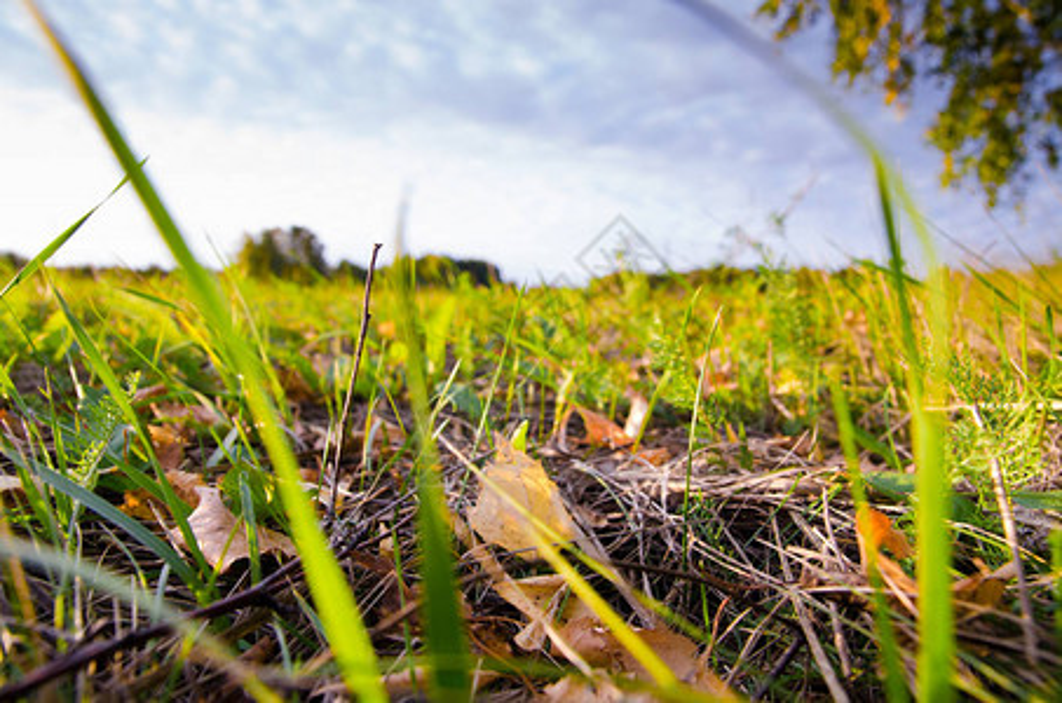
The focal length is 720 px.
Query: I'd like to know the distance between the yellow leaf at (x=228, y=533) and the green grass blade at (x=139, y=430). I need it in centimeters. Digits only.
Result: 5.7
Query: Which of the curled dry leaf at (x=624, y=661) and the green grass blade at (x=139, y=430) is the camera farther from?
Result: green grass blade
